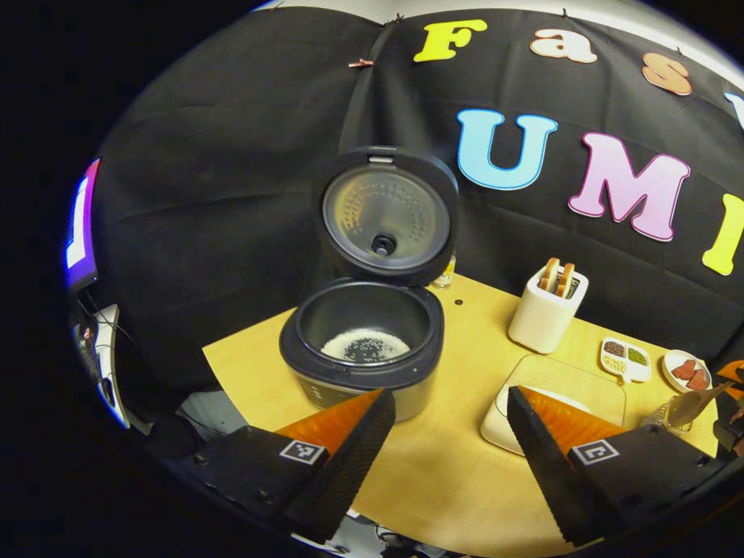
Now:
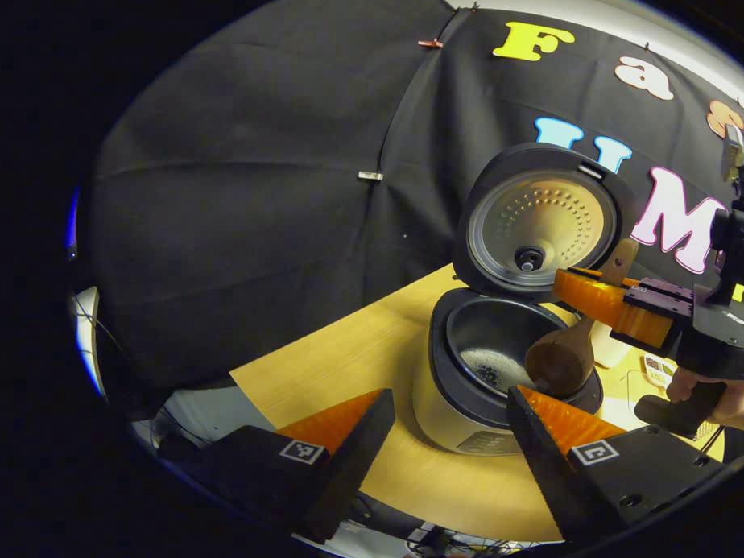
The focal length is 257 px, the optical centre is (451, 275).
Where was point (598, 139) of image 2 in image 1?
[520, 119]
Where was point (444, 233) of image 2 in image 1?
hidden
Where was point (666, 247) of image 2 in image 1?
[618, 216]
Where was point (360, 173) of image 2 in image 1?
hidden
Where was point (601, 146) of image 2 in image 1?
[524, 124]
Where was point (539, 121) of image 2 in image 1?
[461, 115]
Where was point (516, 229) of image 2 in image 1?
[363, 221]
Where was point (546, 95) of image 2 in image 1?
[465, 88]
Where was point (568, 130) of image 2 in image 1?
[490, 116]
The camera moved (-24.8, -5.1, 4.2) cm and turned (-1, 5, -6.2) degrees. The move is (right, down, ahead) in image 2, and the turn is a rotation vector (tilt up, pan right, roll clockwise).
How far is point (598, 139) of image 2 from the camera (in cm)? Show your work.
Same point in image 1: (520, 119)
Lens distortion: too large to triangulate
Depth: about 60.9 cm
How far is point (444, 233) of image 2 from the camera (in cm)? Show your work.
Same point in image 1: hidden, so can't triangulate
Depth: about 87.4 cm
